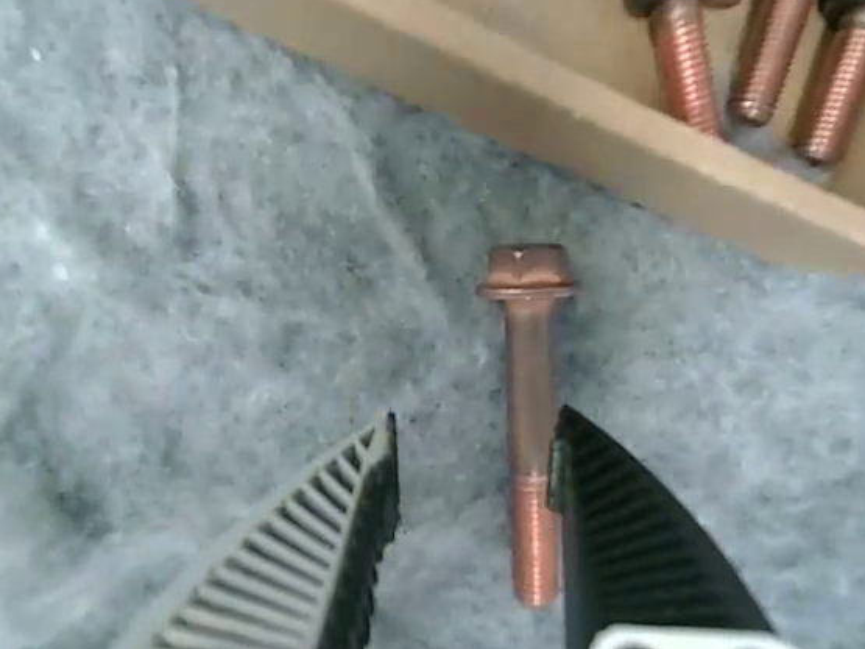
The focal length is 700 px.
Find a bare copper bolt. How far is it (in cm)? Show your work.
Position in the image: (529, 426)
Opposite edges: (526, 244), (526, 606)
Span in the image = 606 - 244 = 362 px
Actual span ≈ 7.4 cm
Depth = focal length * actual span / span in the image = 700 * 7.4 / 362 = 14.3 cm
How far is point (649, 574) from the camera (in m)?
0.091
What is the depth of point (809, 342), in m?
0.162
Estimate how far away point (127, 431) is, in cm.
13.8
